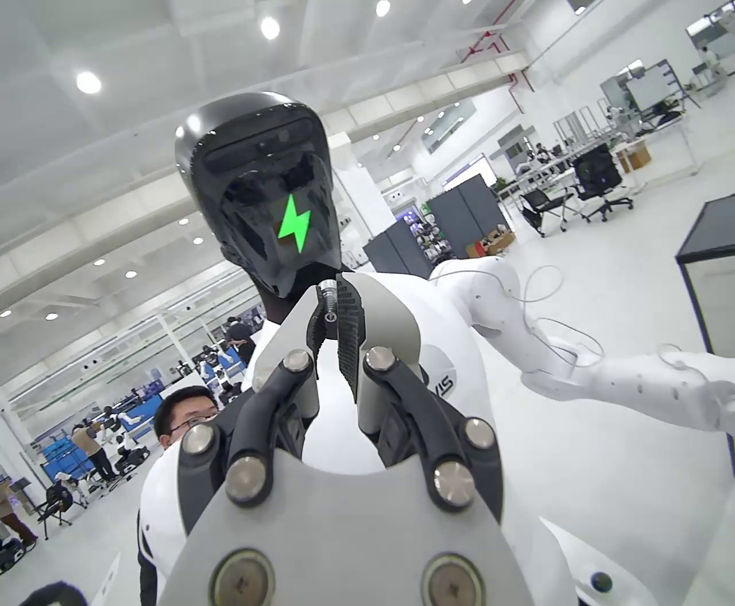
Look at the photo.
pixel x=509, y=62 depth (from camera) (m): 5.1
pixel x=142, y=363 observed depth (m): 5.1
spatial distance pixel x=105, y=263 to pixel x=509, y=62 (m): 8.2
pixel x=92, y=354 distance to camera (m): 4.9
